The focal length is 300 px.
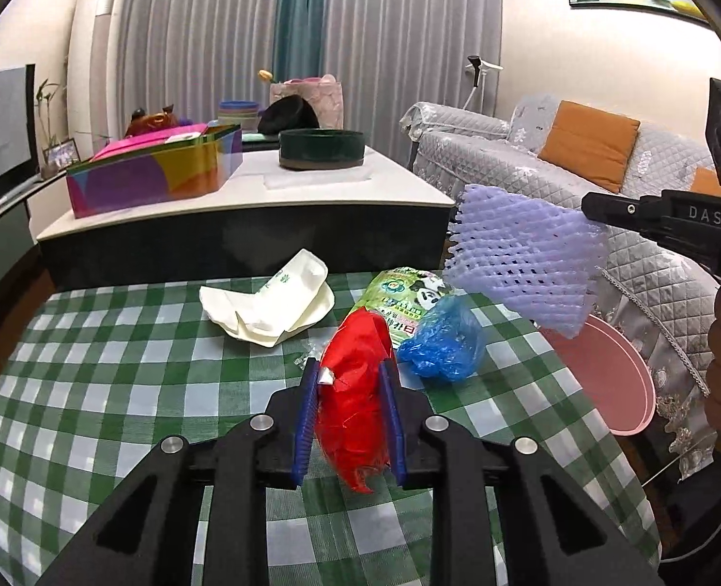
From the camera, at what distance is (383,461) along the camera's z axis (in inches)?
4.44

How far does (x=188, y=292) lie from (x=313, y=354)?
7.05 inches

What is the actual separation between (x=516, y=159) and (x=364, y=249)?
39.33 inches

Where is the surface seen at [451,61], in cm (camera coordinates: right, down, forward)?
(70.8, -175.7, 168.9)

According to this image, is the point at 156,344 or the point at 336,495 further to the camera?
the point at 156,344

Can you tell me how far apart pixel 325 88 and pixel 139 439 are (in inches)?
34.23

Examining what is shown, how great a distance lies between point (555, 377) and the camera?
253 mm

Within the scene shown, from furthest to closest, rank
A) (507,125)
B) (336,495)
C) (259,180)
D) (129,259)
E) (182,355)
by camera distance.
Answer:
(507,125) > (259,180) > (129,259) > (182,355) > (336,495)

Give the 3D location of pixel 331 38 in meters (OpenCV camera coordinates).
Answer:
(-0.178, -1.719, 1.466)

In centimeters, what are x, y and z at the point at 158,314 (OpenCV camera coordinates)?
(-23.0, 2.5, 28.2)

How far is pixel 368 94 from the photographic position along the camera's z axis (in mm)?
1772

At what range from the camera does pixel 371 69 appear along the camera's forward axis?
1.66m

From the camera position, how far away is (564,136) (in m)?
1.07

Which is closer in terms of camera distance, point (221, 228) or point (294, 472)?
point (294, 472)

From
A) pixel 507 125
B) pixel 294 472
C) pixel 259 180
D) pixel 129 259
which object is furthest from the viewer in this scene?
pixel 507 125

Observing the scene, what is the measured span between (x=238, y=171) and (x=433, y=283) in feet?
1.11

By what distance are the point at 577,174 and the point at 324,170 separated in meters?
1.28

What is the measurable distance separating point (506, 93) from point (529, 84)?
0.979 feet

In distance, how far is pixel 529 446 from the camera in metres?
0.06

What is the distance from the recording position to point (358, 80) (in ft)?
5.57

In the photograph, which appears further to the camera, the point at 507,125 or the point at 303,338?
the point at 507,125

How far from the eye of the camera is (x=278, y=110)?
0.62 metres

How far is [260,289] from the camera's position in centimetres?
33.2
